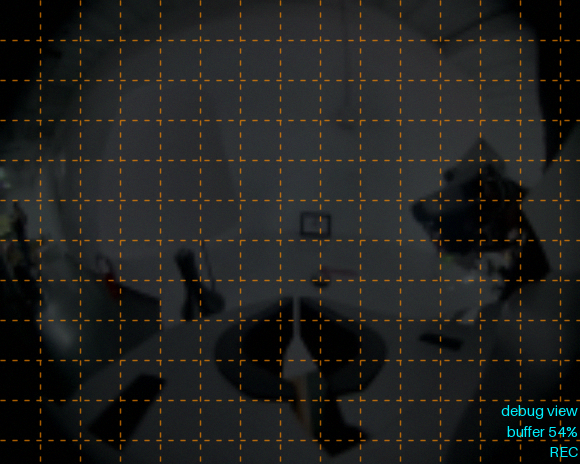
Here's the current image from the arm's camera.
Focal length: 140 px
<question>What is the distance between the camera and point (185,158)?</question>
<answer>10.5 centimetres</answer>
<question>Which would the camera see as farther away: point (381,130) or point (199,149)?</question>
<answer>point (381,130)</answer>
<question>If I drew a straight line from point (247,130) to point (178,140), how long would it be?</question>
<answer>58.1 centimetres</answer>
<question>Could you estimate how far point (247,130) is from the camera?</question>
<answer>53.1 centimetres</answer>
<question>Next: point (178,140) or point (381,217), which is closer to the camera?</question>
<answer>point (178,140)</answer>
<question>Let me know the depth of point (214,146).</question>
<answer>13.2 centimetres</answer>
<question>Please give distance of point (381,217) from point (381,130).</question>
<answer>46.8 centimetres</answer>
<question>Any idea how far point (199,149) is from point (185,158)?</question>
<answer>1.9 centimetres</answer>
